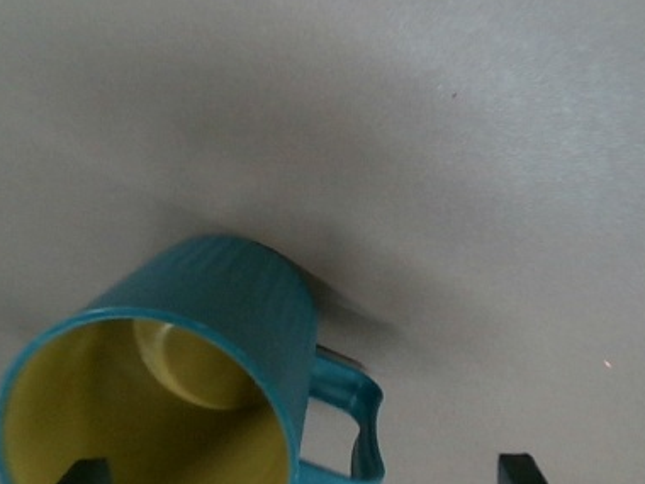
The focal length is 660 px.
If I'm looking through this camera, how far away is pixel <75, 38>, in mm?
243 mm

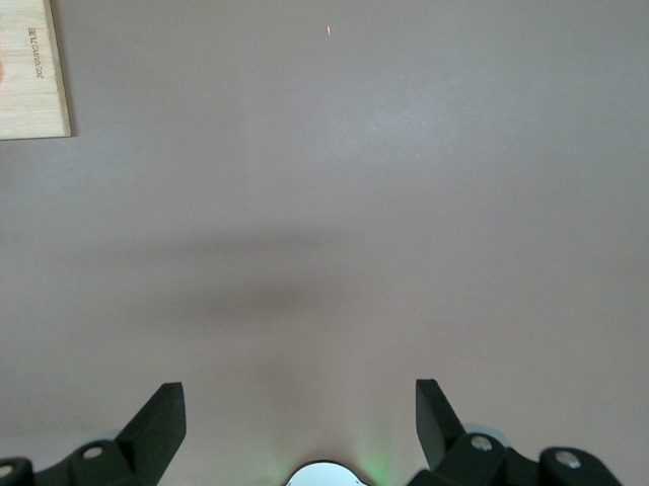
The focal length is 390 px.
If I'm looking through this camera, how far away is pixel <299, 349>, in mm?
680 mm

